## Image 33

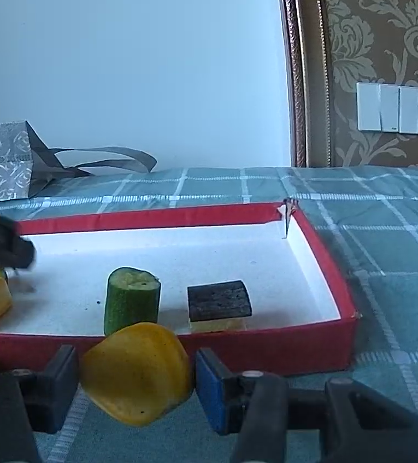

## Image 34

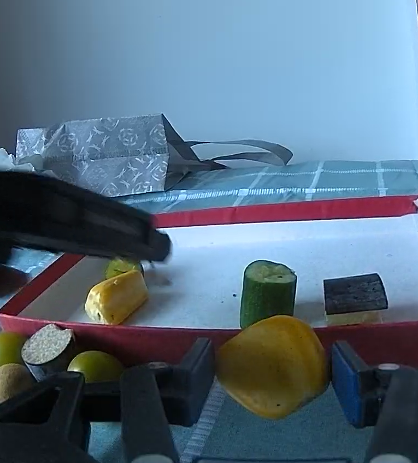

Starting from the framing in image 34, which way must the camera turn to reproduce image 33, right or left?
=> Right
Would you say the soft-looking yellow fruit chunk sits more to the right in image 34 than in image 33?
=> Yes
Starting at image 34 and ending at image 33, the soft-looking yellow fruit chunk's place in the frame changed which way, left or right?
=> Left
